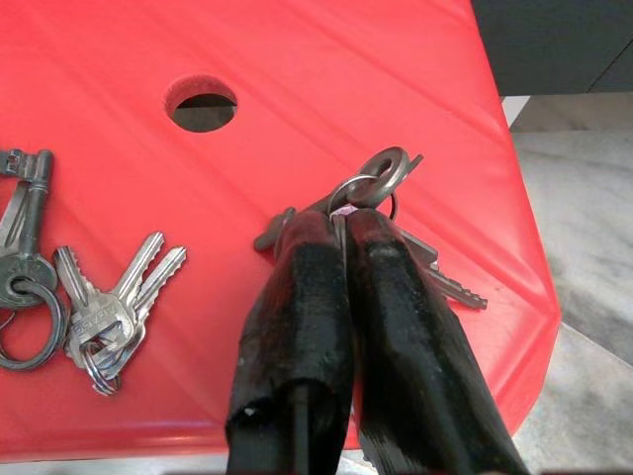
**At what distance from the camera does the surface at (523,380) appear? Use centimeters. Return JSON.**
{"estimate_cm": 13.4}

**how far away is the surface at (108,18) from the camera in this shot
Use centimeters. Return JSON.**
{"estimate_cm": 19.0}

**From this vantage point, how far off is the surface at (562,230)? Use centimeters. Return JSON.**
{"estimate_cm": 63.1}

**Would you say the surface at (321,250) or the surface at (449,131) is farther from the camera? Return JSON.**
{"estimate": "surface at (449,131)"}

**Depth-wise, which is further back, the surface at (493,139) or the surface at (190,395)? Return JSON.**
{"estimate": "surface at (493,139)"}

**How long would a straight line from the surface at (108,18) to the surface at (562,230) be? Use centimeters. Return JSON.**
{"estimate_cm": 66.6}

